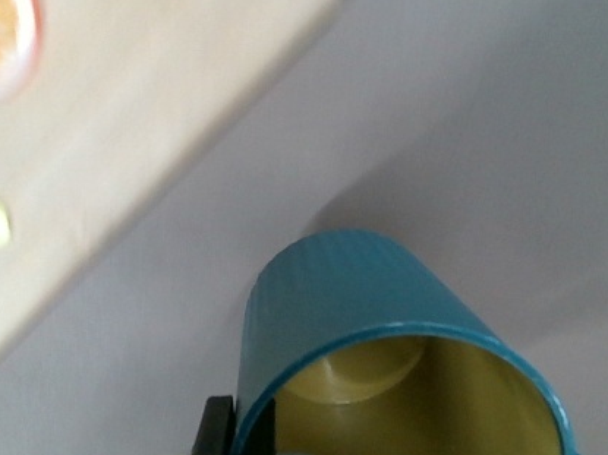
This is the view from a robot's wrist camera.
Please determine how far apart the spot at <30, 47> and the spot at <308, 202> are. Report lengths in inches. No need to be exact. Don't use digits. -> five inches
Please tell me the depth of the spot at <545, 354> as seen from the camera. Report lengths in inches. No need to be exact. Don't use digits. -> ten inches
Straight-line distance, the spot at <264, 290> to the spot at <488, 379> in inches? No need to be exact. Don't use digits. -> three inches
